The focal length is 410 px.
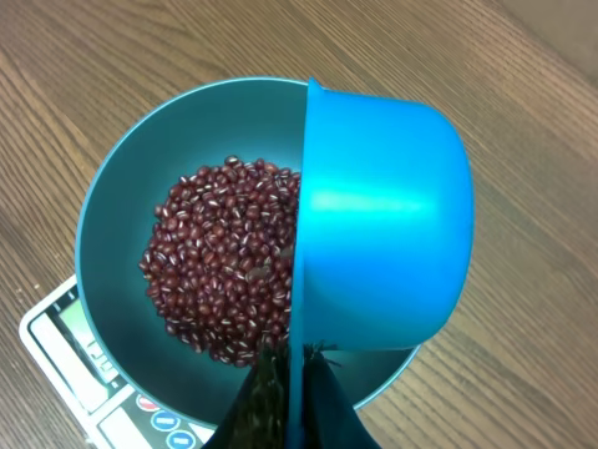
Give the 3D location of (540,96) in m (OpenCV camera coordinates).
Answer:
(0.213, -0.113, 0.354)

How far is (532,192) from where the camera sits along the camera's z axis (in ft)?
1.062

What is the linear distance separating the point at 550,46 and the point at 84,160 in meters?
0.416

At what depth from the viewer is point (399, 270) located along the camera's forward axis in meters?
0.099

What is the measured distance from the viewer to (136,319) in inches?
7.91

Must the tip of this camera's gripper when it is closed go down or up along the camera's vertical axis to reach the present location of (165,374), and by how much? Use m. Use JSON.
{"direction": "down", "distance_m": 0.034}

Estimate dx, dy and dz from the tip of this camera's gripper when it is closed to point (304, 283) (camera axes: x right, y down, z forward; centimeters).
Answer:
(0.1, -2.0, 0.4)

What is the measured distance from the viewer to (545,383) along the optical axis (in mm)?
279

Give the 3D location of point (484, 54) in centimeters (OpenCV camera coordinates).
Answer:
(16.7, -15.4, 36.1)

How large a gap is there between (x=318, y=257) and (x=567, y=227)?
0.305 m

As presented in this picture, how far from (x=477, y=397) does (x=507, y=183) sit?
0.542 feet

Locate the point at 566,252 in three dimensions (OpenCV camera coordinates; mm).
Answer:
(208, 22, 311)

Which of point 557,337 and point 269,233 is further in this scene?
point 557,337

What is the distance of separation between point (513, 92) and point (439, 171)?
311 mm

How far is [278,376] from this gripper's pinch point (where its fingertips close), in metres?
0.020

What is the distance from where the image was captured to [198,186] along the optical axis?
238 mm

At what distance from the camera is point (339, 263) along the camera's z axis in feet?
0.318

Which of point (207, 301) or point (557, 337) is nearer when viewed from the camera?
point (207, 301)

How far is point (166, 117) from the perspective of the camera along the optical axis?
203 mm

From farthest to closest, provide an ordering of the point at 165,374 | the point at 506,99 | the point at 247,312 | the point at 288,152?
the point at 506,99 → the point at 288,152 → the point at 247,312 → the point at 165,374

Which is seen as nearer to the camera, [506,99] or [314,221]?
[314,221]

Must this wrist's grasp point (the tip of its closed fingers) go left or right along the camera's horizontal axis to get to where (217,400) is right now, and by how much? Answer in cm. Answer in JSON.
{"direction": "left", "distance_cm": 3.8}

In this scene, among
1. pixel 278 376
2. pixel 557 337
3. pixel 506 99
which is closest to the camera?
pixel 278 376

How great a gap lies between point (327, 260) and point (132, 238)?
0.505 ft

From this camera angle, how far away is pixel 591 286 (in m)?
0.305

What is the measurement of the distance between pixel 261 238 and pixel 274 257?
0.013m

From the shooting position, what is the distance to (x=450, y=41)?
36.1 centimetres
